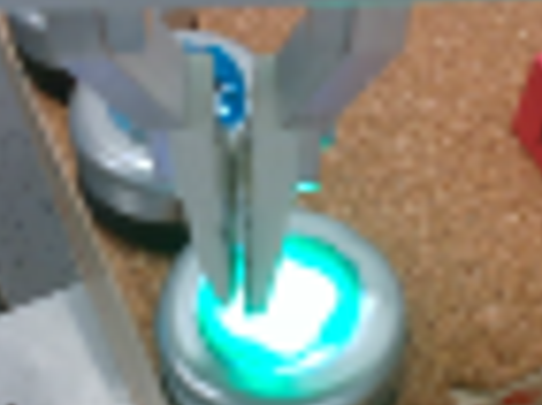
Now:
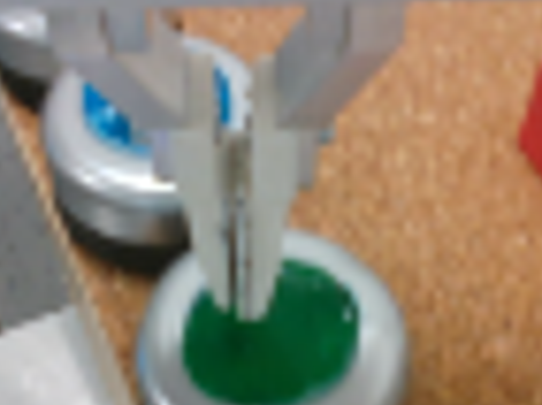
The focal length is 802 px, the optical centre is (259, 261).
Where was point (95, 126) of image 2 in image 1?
[115, 114]
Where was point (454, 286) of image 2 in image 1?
[449, 260]
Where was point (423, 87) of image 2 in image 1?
[423, 74]
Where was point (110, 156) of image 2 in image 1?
[129, 142]
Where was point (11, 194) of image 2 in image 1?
[19, 173]
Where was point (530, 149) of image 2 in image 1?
[522, 133]
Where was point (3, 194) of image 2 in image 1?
[12, 173]
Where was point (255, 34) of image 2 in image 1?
[265, 23]
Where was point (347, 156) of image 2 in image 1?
[352, 141]
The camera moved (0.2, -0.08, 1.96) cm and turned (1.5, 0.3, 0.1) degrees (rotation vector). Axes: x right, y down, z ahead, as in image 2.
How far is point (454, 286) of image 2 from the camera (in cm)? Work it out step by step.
Match in image 1: (449, 260)
Lens distortion: small
Corrected for the turn = (449, 260) rotated by (-1.5, -0.3, -0.1) degrees = (445, 281)
Shift in x = 445 − 454 = -9 px, too small to triangulate
Depth by eye ≈ 24.0 cm
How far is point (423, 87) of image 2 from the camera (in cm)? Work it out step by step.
Match in image 1: (423, 74)
Lens distortion: small
Corrected for the turn = (423, 74) rotated by (-1.5, -0.3, -0.1) degrees = (417, 96)
Shift in y = 96 − 87 = 9 px, too small to triangulate
Depth by eye ≈ 28.8 cm
